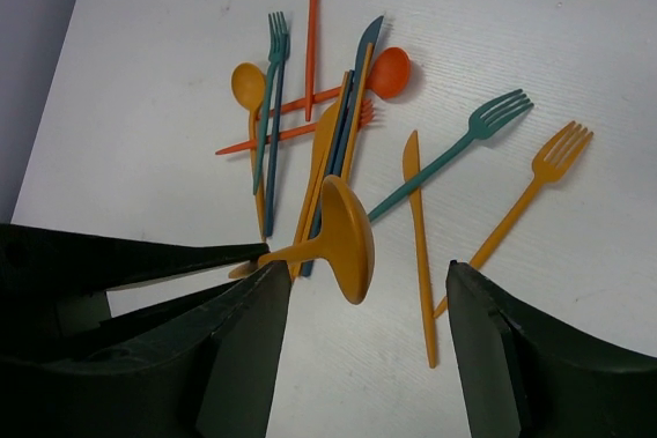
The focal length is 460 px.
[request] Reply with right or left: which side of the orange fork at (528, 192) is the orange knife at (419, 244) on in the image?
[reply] left
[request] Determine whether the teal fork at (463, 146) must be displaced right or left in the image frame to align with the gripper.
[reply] left
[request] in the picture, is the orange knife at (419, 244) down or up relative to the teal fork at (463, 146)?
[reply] down
